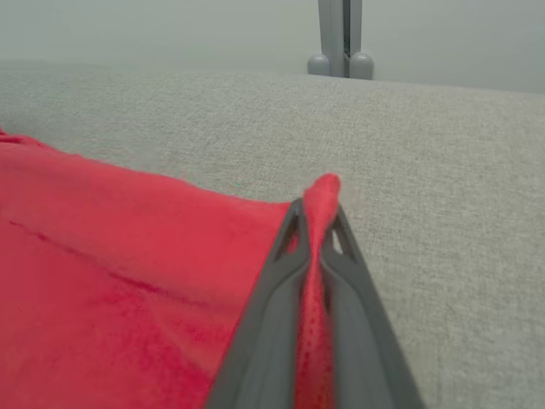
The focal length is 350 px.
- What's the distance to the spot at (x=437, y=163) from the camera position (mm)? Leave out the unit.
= 192
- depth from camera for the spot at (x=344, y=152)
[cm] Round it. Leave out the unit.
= 21
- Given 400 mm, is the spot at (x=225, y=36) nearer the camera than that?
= no
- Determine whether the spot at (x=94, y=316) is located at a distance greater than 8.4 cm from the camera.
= yes
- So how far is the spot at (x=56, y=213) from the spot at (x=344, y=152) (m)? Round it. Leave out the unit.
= 0.16
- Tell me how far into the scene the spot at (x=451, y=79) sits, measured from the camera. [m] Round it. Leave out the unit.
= 0.51
